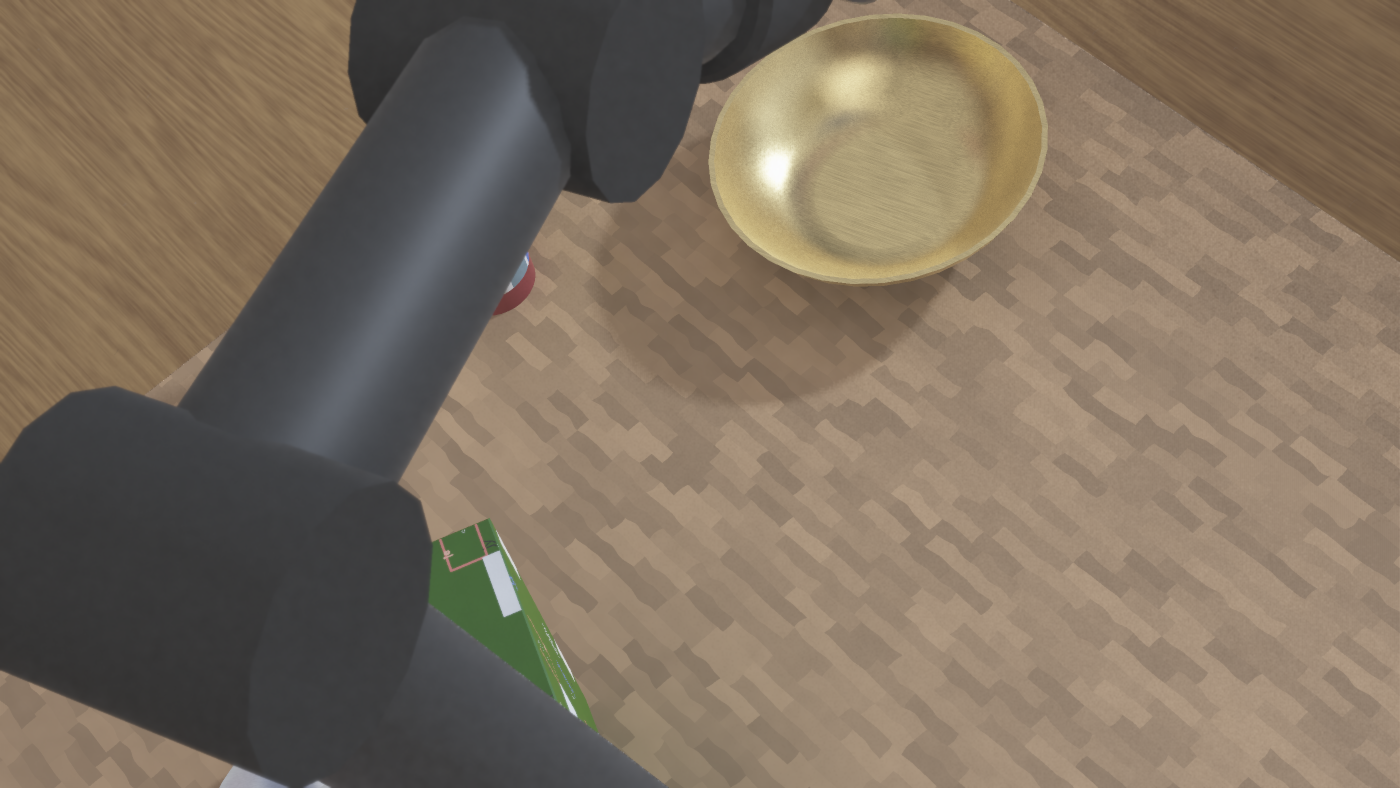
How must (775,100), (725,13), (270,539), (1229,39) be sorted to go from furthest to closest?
(1229,39) > (775,100) > (725,13) > (270,539)

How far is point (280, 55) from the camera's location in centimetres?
232.7

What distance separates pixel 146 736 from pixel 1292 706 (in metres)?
0.545

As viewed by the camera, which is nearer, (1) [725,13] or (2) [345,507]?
(2) [345,507]

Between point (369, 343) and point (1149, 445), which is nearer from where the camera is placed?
point (369, 343)

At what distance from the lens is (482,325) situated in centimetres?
56.1

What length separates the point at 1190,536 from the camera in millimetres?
1065

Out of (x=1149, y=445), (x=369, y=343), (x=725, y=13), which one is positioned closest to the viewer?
(x=369, y=343)

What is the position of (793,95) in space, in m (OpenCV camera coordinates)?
(0.050, -0.161, 1.220)

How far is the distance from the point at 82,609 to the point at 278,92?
6.202 feet

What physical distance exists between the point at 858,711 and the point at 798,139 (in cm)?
33.2

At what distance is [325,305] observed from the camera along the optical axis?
520mm

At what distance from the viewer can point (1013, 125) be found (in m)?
1.181

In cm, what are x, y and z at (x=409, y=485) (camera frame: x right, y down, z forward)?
(-14.9, 4.7, 116.0)

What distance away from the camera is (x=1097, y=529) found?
1076 millimetres

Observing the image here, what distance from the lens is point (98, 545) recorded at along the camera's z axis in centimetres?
46.7

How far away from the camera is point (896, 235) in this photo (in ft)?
3.881

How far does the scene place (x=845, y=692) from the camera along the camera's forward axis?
1055 millimetres

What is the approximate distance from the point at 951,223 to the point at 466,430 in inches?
10.77

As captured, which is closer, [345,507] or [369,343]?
[345,507]

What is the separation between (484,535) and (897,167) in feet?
1.267

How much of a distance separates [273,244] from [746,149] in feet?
3.557

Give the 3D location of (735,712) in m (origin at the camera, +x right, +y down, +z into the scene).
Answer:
(0.017, 0.149, 1.059)
